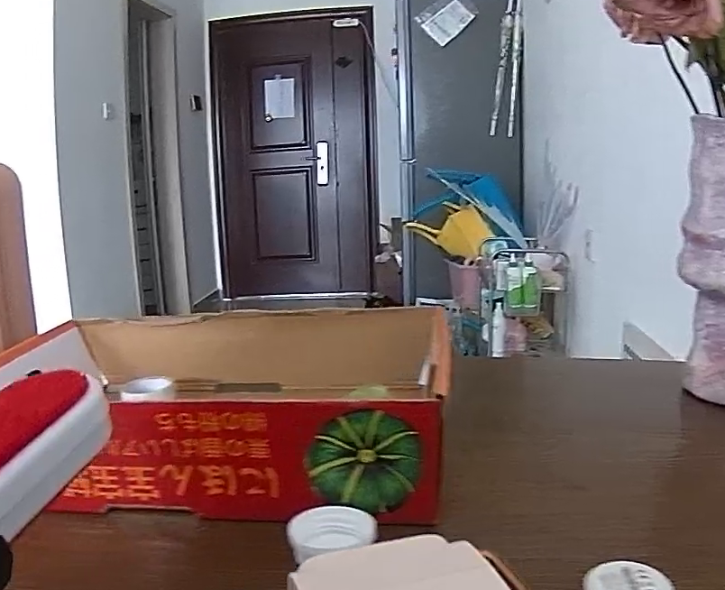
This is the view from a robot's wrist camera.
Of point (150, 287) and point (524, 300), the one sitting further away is point (150, 287).
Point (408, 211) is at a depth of 3.05m.
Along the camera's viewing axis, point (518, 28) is 2.83m out.
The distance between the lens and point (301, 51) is 4.59m.
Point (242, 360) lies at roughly 0.56m from the camera.
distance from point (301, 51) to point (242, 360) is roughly 4.43m
